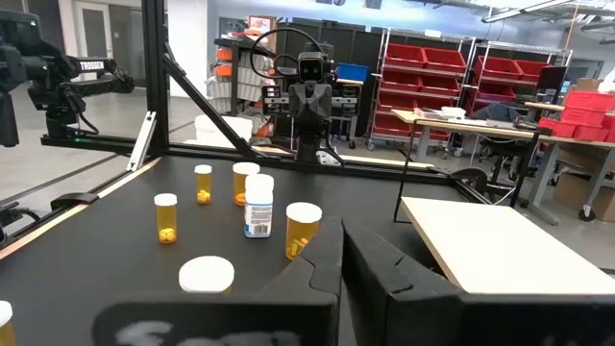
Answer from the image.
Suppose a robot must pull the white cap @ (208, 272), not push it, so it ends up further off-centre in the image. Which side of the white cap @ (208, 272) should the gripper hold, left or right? left
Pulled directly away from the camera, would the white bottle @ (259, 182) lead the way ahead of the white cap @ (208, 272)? yes
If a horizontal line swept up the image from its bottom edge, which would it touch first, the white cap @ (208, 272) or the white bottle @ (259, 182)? the white cap
